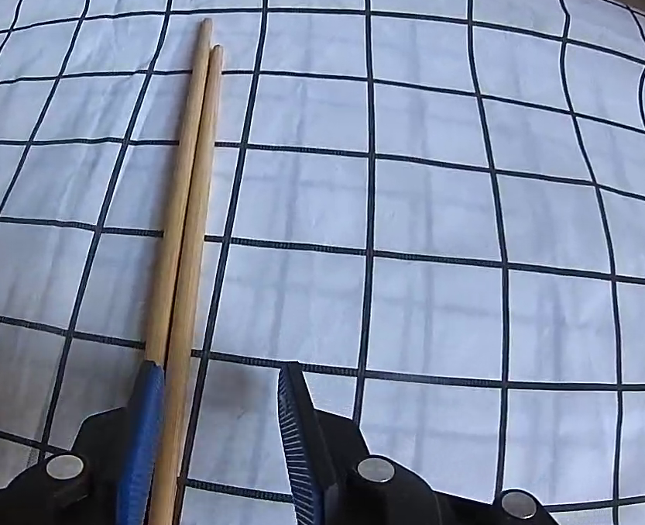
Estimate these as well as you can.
pixel (79, 138) z-depth (centimeters): 17
how much farther pixel (90, 29) is than pixel (543, 406) (centimeters): 6
pixel (314, 413) rearward offset from pixel (9, 496) (centimeters): 4
pixel (260, 392) vs pixel (477, 7) nearer camera: pixel (260, 392)
pixel (477, 7) → pixel (90, 29) length (centimeters): 18
